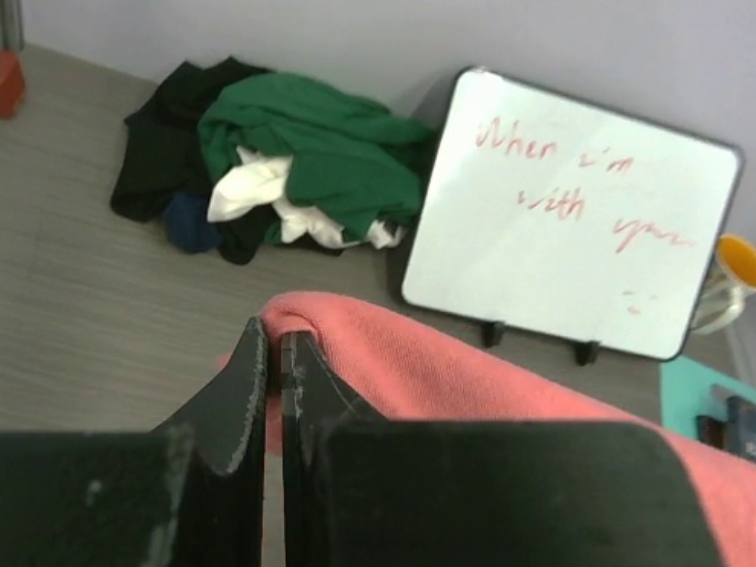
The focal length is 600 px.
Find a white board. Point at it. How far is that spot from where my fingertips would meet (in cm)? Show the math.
Where the fingertips would meet: pixel (279, 333), depth ≈ 14.9 cm
White board: pixel (571, 219), depth ≈ 75.1 cm
Ahead = object depth − fingertip depth = 75.1 − 14.9 = 60.2 cm
Right of the fingertips ≈ 35.4 cm
Down from the fingertips ≈ -7.0 cm
Distance = √(ahead² + right² + down²) = √(60.2² + 35.4² + (-7.0)²) = 70.2 cm
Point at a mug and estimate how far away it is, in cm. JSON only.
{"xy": [741, 271], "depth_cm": 83.2}
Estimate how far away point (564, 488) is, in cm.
3.2
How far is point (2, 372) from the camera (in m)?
0.583
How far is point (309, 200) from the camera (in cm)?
64.5
